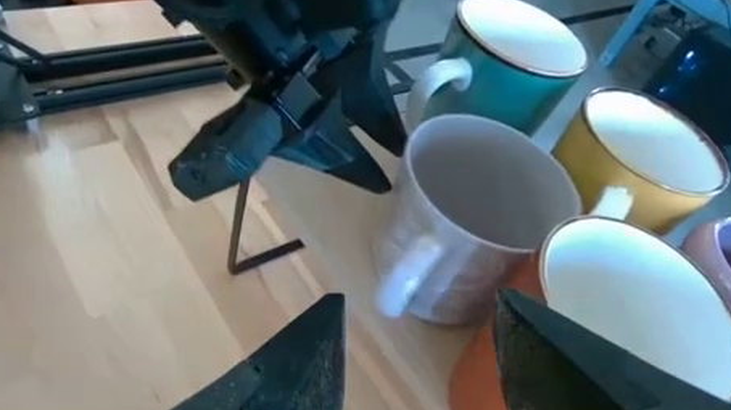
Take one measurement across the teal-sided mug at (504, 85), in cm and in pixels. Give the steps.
True size ≈ 8.0 cm
Edges: (441, 51), (549, 110)
Apparent size = √((549 - 441)² + (110 - 51)²) = 123 px
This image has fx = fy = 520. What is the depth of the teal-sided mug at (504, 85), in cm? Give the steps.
Distance = focal length · true size / apparent size = 520 · 8.0 / 123 = 33.8 cm
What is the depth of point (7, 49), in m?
0.529
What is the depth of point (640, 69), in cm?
284.8
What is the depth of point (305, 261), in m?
0.508
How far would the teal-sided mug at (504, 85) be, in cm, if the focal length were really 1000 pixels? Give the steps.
Distance = focal length · true size / apparent size = 1000 · 8.0 / 123 = 65.0 cm
